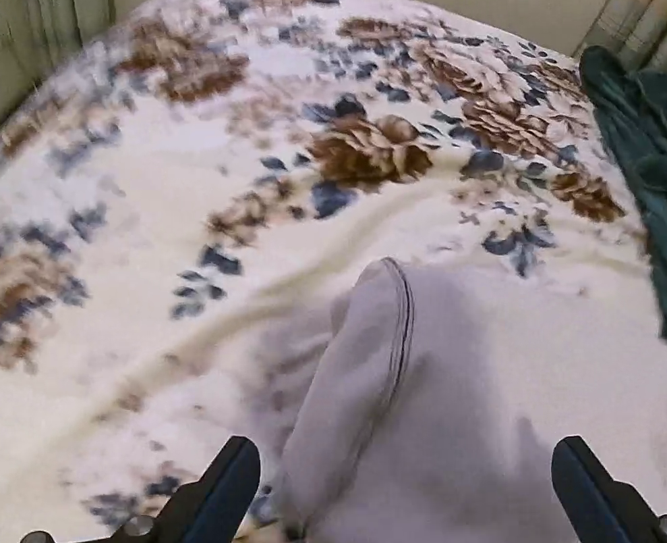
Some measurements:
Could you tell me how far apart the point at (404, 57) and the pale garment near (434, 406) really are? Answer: 61.8cm
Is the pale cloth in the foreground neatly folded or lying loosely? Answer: It is lying loosely, with part of it bunched up into a raised fold.
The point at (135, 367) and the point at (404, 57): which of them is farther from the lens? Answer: the point at (404, 57)
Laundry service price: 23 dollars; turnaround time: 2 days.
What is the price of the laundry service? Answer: 23 dollars
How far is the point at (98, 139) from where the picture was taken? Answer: 45.7cm
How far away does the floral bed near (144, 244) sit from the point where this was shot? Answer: 37.0cm
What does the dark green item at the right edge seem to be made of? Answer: It seems to be made of soft fabric.
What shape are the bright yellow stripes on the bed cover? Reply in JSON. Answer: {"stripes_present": false, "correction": "The bed cover has a pattern of brown flowers and blue-grey leaves, not bright yellow stripes."}
